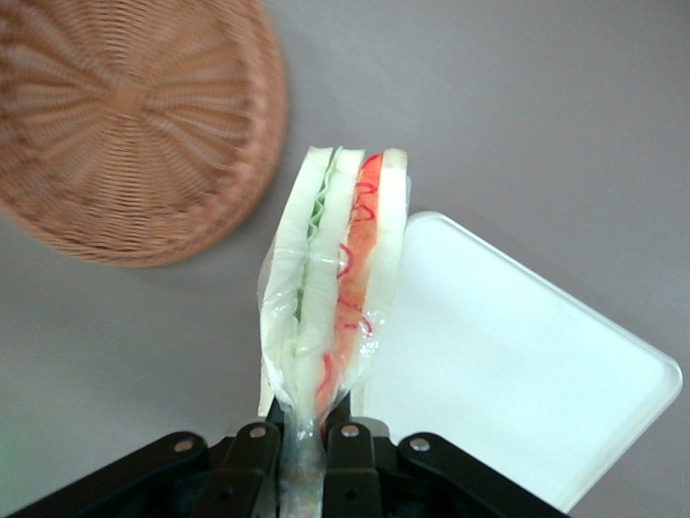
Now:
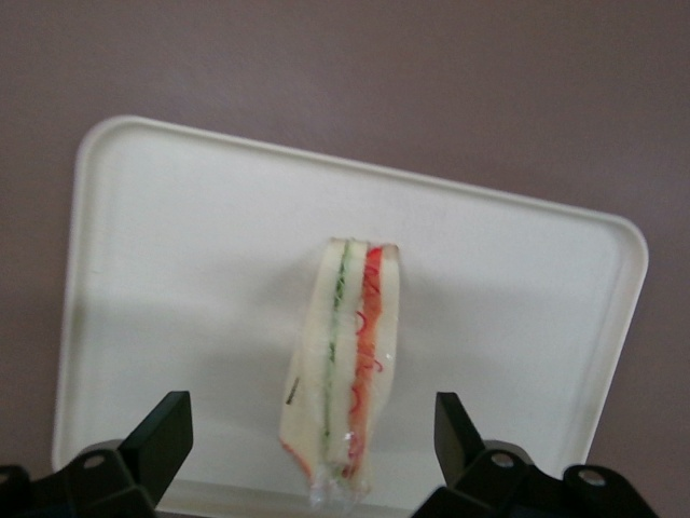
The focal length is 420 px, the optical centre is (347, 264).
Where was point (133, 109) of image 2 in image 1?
[440, 207]
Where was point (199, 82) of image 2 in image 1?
[484, 206]
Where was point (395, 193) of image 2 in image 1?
[559, 304]
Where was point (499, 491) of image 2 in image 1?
on the gripper
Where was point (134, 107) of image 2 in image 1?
[441, 206]
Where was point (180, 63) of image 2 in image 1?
[479, 192]
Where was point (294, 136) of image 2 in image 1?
[521, 254]
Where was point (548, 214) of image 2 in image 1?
[635, 345]
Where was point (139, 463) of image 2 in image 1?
on the gripper
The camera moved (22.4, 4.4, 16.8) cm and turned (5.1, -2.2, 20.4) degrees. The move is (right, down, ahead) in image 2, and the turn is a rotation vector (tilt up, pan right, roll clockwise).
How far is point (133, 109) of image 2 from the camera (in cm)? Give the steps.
Match in image 1: (440, 207)
Lens distortion: small
Corrected for the turn = (440, 207) rotated by (-5.1, 2.2, -20.4) degrees = (436, 212)
Parallax in x = 436 - 133 = 303 px
Pixels from centre = 436 - 347 = 89 px
Depth = (focal length · move right - pixels from centre · move ahead) / parallax = (420 · 22.4 - 89 · 16.8) / 303 = (9408 - 1495.2) / 303 = 7912.8 / 303 = 26.1 cm
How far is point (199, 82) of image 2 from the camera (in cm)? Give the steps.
Match in image 1: (484, 206)
Lens distortion: small
Corrected for the turn = (484, 206) rotated by (-5.1, 2.2, -20.4) degrees = (477, 196)
Parallax in x = 477 - 199 = 278 px
Pixels from centre = 477 - 347 = 130 px
Depth = (focal length · move right - pixels from centre · move ahead) / parallax = (420 · 22.4 - 130 · 16.8) / 278 = (9408 - 2184) / 278 = 7224 / 278 = 26.0 cm
